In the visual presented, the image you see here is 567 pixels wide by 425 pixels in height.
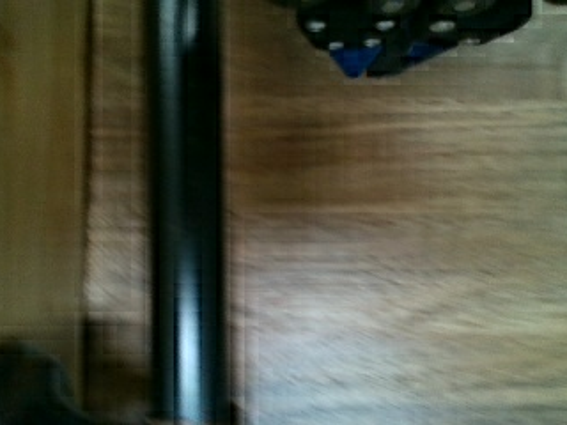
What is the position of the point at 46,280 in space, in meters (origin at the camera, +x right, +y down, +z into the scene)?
(-0.074, 0.021, 0.169)

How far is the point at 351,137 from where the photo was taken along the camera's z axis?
0.699ft

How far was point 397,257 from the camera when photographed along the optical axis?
20.6 centimetres

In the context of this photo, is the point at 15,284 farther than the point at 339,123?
No

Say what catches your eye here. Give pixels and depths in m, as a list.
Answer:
- handle [181,220]: 0.140 m

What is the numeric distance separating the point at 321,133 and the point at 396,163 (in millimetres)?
31

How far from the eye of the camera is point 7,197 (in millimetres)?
146

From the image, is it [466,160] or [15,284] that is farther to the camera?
[466,160]

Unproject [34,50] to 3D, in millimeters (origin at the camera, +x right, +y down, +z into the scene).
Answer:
(-77, -50, 166)

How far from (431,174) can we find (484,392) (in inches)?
3.18

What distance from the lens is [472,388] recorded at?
19.9 cm

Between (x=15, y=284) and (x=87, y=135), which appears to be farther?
(x=87, y=135)

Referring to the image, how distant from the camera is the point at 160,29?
147 mm

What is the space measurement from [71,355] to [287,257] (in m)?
0.084

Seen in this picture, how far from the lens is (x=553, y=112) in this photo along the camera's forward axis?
0.214m

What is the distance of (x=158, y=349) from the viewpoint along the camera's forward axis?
136mm

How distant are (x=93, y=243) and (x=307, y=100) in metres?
0.100

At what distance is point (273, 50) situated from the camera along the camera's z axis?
0.715 feet
